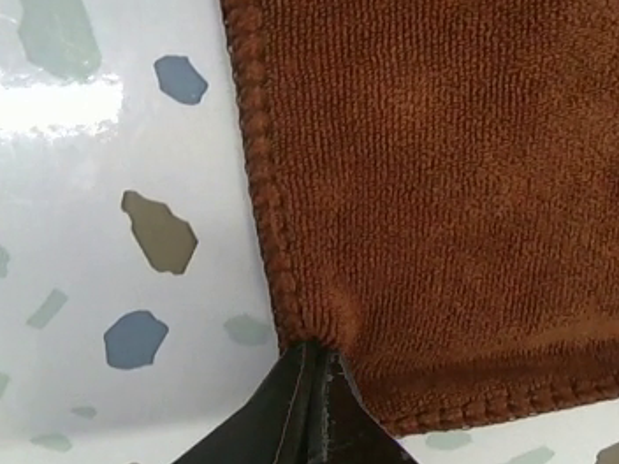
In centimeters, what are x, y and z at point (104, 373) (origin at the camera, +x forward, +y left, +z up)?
(15.0, 4.4, -3.1)

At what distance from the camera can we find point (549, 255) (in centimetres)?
14.3

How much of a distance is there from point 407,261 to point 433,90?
1.40 inches

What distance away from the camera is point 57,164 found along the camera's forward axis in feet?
0.42

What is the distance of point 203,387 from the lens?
0.15 metres

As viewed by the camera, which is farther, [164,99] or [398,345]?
[398,345]

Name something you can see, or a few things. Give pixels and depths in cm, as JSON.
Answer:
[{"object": "towel", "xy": [570, 85], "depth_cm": 12.9}]

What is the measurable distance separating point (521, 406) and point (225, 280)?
7.5cm

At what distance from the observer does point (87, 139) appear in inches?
5.00

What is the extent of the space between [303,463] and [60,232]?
0.240ft

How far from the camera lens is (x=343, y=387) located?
0.376ft

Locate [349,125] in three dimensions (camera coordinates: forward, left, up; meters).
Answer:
(0.129, -0.007, 0.020)

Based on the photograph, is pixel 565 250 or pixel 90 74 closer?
pixel 90 74

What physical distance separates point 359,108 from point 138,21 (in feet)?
0.14

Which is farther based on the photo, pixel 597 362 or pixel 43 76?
pixel 597 362

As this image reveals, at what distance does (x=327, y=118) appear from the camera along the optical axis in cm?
12.8

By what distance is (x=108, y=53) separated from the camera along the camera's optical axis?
0.12 meters

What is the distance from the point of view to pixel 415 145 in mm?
131
